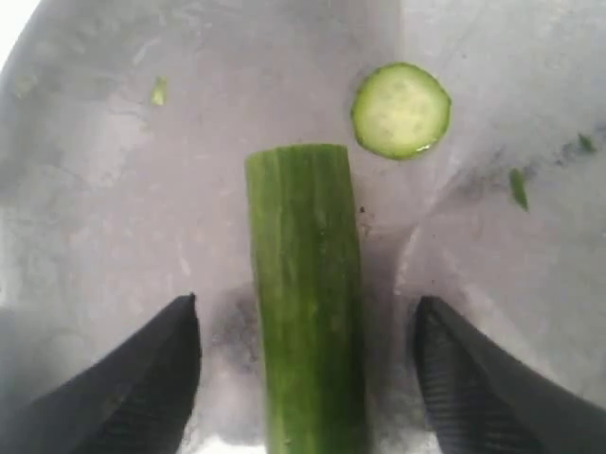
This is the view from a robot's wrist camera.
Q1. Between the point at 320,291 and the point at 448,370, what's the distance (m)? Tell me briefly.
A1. The distance from the point at 320,291 to the point at 448,370 is 0.034 meters.

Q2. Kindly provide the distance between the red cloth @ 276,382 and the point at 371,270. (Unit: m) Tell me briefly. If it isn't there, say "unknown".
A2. unknown

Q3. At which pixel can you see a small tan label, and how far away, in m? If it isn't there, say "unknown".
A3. unknown

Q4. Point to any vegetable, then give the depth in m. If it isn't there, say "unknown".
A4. 309,284, 0.108 meters

